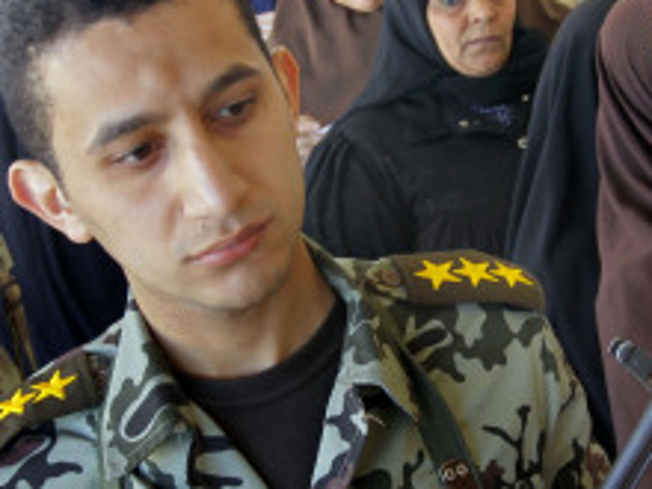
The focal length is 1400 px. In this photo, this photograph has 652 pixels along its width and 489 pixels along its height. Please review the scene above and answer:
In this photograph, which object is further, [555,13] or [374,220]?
[555,13]

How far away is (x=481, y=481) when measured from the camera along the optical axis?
1294 mm

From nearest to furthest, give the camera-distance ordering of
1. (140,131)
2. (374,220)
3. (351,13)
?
(140,131), (374,220), (351,13)

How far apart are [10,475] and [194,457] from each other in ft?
0.54

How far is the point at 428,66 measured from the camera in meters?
3.35

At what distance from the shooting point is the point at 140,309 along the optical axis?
1.36m

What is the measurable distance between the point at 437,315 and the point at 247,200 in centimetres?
26

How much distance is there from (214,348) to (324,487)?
177 mm

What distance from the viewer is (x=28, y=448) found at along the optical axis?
131 centimetres

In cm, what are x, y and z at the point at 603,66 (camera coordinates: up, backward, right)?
(32, -247, 49)

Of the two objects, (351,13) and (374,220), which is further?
(351,13)

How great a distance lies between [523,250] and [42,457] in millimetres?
1594

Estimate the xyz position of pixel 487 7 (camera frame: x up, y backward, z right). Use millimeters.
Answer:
(549, -3253, 376)

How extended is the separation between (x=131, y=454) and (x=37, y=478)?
10 centimetres

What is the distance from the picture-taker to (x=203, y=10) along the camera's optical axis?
1.29 m

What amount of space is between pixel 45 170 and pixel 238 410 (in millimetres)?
288

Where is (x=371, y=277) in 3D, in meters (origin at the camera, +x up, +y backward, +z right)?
(-0.03, -1.41, 0.05)

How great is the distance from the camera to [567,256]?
8.76 ft

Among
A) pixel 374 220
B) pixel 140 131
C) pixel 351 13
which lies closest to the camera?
pixel 140 131

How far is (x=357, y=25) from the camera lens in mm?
4228

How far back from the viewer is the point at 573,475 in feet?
4.50

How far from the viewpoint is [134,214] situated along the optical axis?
126 centimetres
